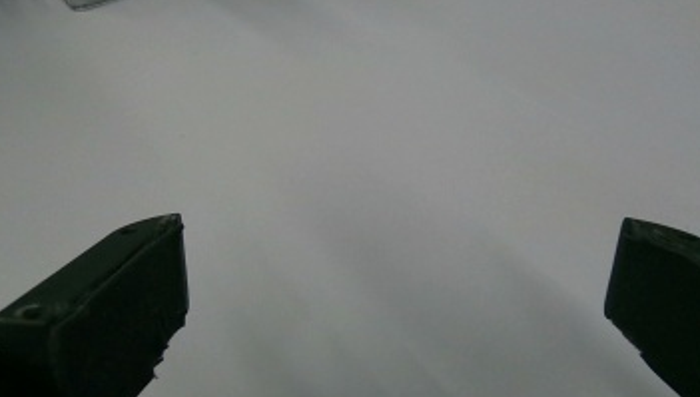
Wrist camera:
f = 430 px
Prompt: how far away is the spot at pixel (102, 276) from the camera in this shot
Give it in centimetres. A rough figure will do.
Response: Approximately 7 centimetres

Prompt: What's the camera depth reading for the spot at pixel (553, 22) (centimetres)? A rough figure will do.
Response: Approximately 28 centimetres

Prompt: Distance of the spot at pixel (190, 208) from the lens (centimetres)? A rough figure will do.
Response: Approximately 18 centimetres

